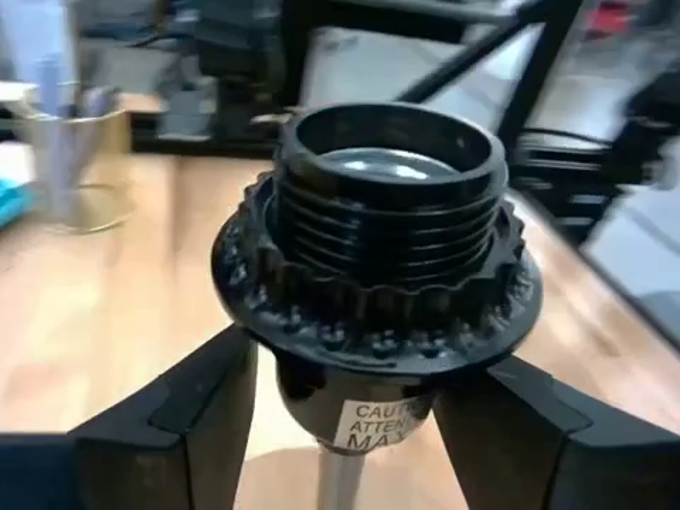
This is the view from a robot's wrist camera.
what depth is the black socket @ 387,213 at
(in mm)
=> Approximately 67 mm.
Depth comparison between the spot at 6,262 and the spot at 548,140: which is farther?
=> The spot at 548,140.
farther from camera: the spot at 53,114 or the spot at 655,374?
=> The spot at 655,374.
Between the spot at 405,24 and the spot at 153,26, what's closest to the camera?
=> The spot at 405,24.
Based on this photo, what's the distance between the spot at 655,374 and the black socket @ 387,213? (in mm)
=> Approximately 436 mm.
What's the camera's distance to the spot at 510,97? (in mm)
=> Approximately 604 mm.
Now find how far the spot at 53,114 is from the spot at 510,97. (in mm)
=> Approximately 521 mm.
